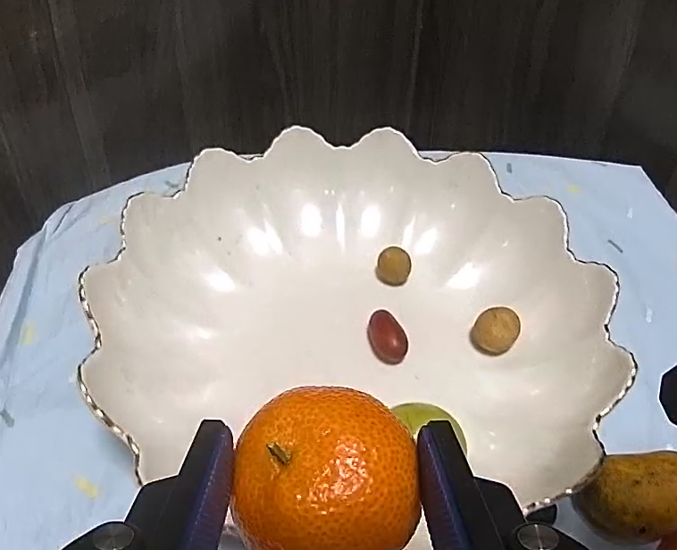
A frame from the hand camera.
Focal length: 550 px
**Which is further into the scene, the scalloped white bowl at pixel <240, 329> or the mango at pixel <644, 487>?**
the scalloped white bowl

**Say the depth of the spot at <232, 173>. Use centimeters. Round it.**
34cm

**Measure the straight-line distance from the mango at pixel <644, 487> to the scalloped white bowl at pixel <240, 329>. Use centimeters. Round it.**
24cm

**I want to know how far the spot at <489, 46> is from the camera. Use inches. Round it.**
23in

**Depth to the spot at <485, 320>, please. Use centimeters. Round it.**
31cm

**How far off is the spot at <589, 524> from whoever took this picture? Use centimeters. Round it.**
25cm

